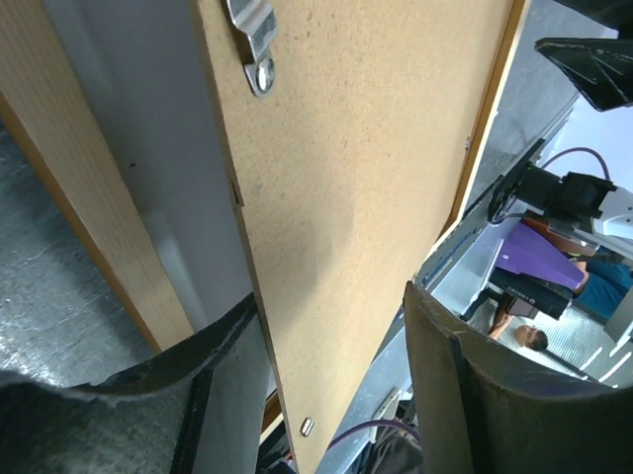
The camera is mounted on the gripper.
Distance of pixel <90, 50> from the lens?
Approx. 12.0 cm.
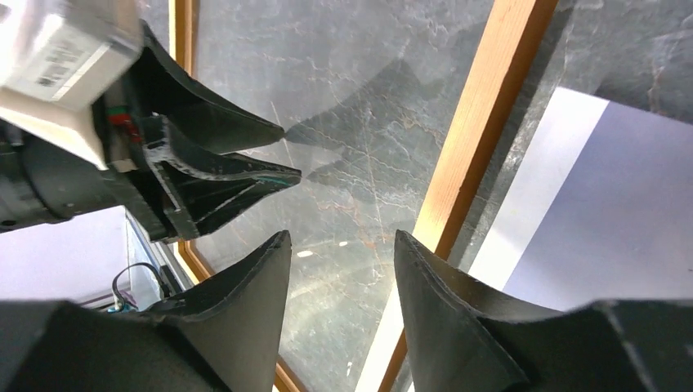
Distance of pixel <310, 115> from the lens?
Approx. 24.8 cm.
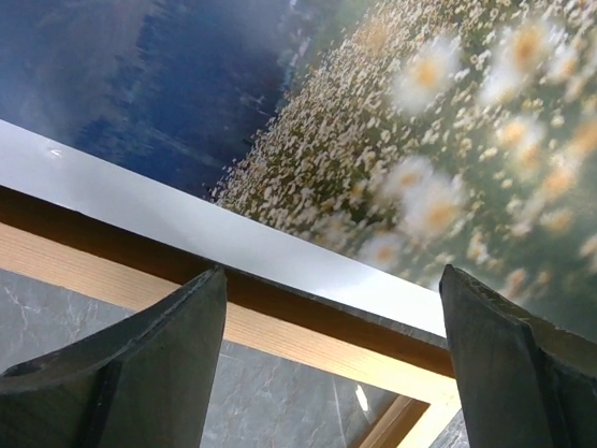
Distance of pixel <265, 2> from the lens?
Approx. 12.3 cm.
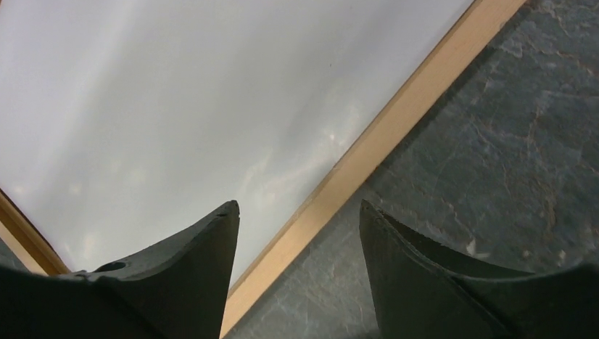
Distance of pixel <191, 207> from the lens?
Approx. 23.5 cm.
